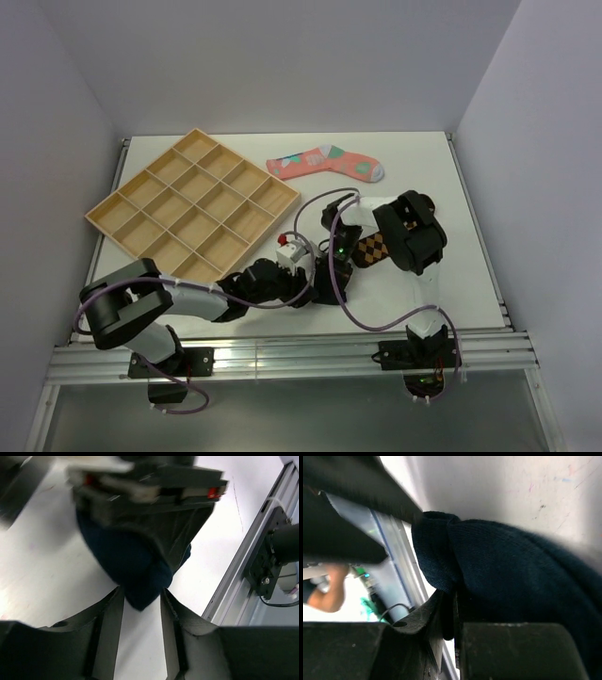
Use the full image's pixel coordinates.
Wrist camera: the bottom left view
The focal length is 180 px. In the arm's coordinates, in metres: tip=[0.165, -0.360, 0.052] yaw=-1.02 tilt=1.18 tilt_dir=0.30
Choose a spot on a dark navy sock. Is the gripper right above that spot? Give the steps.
Dark navy sock: at (135, 558)
Spot straight below the gripper: (122, 594)
Gap right in the picture ≈ 0.005 m
Gap up in the picture ≈ 0.033 m
Picture right, in the arm's axes = (cos(yaw), sin(yaw)) = (cos(-1.02), sin(-1.02)) = (0.523, -0.852)
Picture up, in the arm's axes = (-sin(yaw), cos(yaw)) = (0.852, 0.523)
Move = gap right × picture right + gap up × picture up = 0.005 × (0.523, -0.852) + 0.033 × (0.852, 0.523) = (0.031, 0.013) m
Target = tip + move = (0.165, -0.360) + (0.031, 0.013) = (0.196, -0.347) m
Distance to move = √(0.031² + 0.013²) = 0.034 m
Lined up (within 0.02 m)? 0.034 ≥ 0.02, so no
